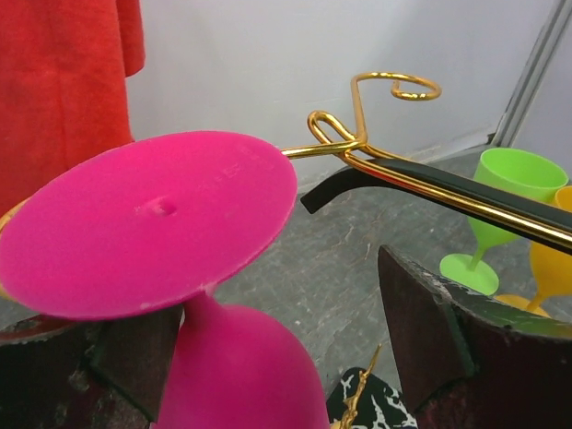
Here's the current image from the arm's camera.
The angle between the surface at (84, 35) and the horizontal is 81°.
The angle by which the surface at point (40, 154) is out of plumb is 8°.
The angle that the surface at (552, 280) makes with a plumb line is 18°.
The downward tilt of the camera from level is 39°.
